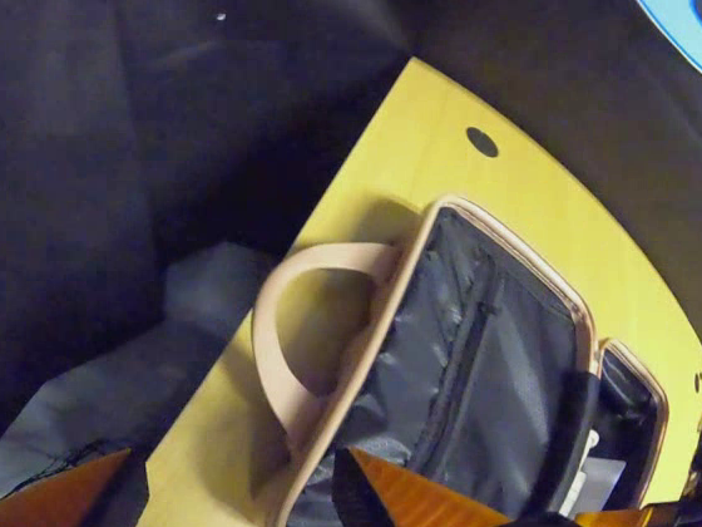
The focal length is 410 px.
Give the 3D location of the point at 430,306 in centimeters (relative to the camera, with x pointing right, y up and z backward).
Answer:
(5.7, -3.4, -27.9)

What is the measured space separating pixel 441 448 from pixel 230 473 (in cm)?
14.0

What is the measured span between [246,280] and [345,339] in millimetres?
729

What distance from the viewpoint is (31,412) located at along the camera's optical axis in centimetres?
60.3

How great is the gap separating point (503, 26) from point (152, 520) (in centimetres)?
65.6

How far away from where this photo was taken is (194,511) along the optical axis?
0.188 meters

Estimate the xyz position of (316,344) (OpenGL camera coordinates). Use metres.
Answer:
(-0.023, -0.064, -0.275)

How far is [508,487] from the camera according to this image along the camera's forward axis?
252 mm

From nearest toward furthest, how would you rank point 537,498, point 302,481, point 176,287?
1. point 302,481
2. point 537,498
3. point 176,287

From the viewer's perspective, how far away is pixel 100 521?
0.071 meters

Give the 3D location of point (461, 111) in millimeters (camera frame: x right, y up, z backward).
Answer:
(178, 253, -549)

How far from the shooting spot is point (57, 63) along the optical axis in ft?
0.837

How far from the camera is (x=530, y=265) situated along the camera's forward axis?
0.355 metres

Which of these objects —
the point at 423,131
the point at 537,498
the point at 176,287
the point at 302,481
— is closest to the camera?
the point at 302,481

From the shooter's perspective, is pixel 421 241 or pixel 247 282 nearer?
pixel 421 241

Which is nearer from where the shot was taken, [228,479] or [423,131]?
[228,479]

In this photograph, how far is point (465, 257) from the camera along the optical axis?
31.6 cm

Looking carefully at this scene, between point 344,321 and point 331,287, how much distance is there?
30 mm

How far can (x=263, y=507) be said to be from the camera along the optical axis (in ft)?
0.681

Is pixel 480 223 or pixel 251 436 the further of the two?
pixel 480 223

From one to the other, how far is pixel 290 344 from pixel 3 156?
1.111ft

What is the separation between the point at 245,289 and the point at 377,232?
2.197 feet

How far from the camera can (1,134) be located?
0.817ft
